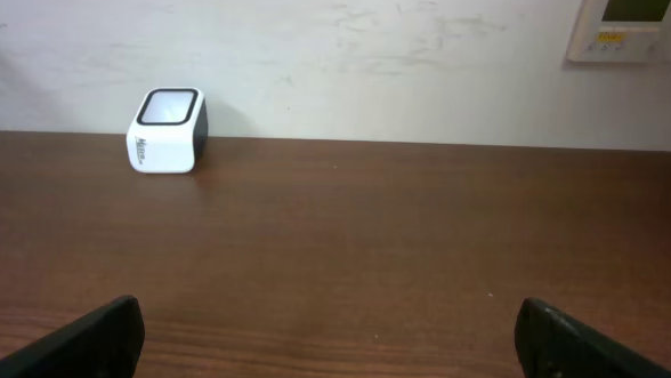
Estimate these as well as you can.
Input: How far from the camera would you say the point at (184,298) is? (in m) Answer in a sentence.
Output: That's 0.323 m.
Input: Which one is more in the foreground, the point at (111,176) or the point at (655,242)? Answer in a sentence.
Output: The nearer one is the point at (655,242).
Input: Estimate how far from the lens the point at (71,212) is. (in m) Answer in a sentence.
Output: I'd say 0.427 m.
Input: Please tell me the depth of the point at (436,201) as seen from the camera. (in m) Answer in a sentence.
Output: It's roughly 0.471 m from the lens.
